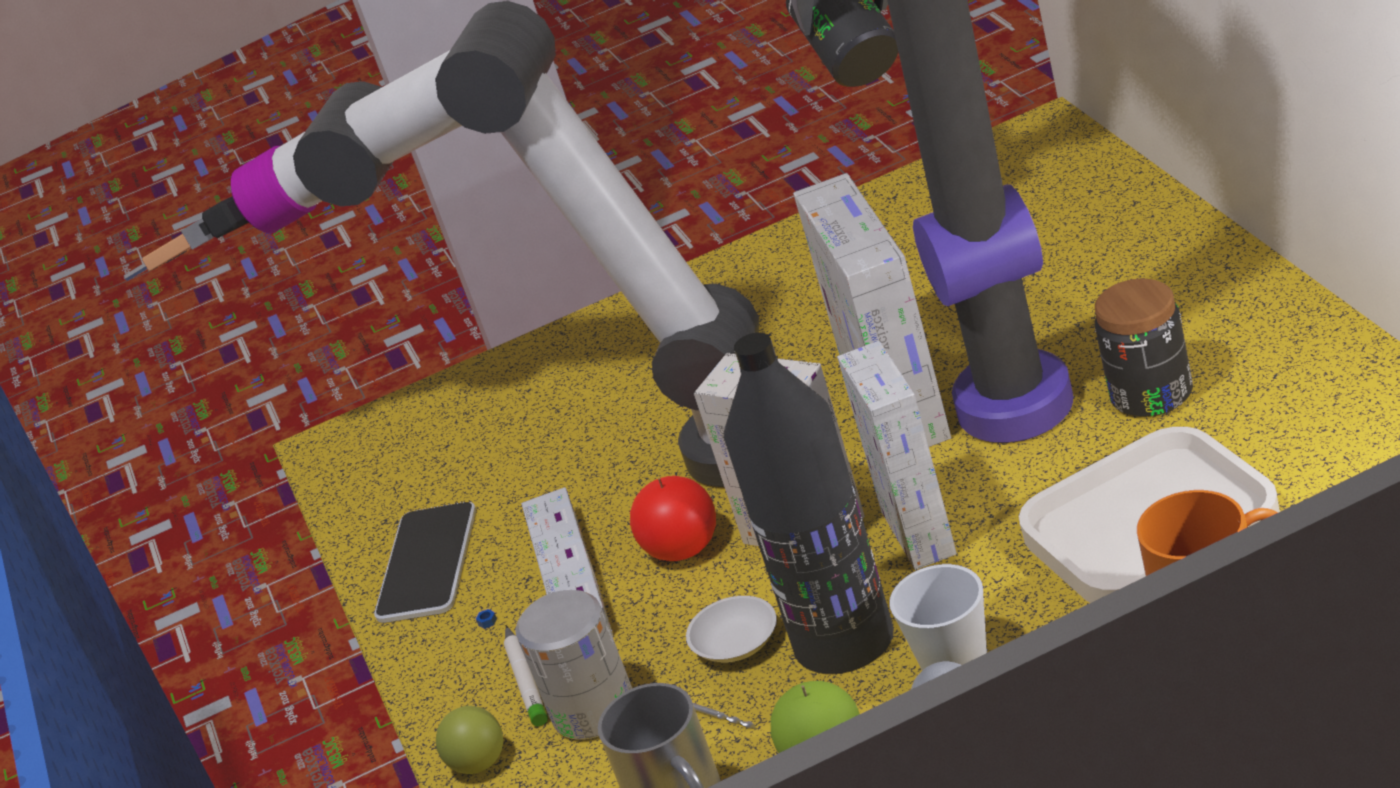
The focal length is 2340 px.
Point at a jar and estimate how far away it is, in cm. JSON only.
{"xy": [1142, 348], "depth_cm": 207.3}
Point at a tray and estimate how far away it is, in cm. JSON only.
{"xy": [1113, 501], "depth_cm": 203.5}
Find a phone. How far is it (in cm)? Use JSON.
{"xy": [426, 562], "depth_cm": 222.4}
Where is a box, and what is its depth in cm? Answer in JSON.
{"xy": [897, 454], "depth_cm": 196.8}
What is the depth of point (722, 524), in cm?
216.3
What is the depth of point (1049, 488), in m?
2.043
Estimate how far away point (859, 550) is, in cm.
190.5
